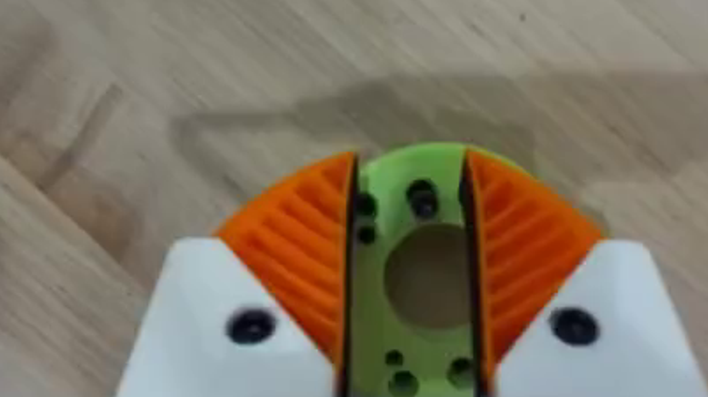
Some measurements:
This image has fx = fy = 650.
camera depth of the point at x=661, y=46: 20.7 cm
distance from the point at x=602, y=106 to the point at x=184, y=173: 14.3 cm
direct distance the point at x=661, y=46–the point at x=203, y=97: 15.5 cm
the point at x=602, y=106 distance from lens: 21.0 cm
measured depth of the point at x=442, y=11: 21.2 cm
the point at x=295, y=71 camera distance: 21.8 cm
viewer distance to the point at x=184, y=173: 22.4 cm
